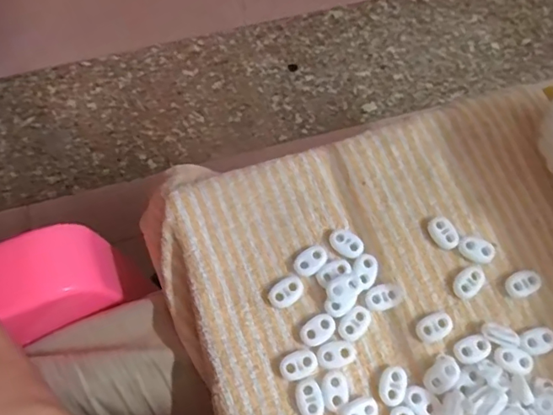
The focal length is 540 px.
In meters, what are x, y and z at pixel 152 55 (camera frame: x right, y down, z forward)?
(-0.225, -0.276, 0.973)

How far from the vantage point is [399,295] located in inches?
12.98

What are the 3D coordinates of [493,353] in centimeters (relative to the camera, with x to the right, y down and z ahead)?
(13.0, 8.7, 32.1)

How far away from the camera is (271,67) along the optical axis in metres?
0.973

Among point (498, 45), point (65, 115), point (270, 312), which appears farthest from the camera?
point (498, 45)

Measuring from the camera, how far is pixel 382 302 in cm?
32.8

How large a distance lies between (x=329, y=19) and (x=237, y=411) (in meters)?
0.865

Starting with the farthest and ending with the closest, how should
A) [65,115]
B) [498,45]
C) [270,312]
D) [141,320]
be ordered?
[498,45] → [65,115] → [141,320] → [270,312]

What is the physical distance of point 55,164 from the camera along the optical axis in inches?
34.80

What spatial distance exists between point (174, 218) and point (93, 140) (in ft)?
2.049

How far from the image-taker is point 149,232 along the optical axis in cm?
38.0

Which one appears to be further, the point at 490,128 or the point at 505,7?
the point at 505,7

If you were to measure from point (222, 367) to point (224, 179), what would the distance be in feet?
0.390

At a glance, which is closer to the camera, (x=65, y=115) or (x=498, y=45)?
(x=65, y=115)

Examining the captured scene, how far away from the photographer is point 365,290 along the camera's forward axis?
330 millimetres

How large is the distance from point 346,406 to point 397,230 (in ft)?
0.375

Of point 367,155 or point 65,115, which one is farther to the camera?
point 65,115

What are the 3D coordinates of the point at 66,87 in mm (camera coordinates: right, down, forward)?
(-363, -207, 928)

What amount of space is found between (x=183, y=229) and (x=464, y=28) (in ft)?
2.860

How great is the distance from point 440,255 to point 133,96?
0.720m

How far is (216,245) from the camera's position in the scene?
1.125 ft

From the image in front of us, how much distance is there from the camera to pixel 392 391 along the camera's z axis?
311mm

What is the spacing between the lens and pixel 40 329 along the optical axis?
1.224 feet
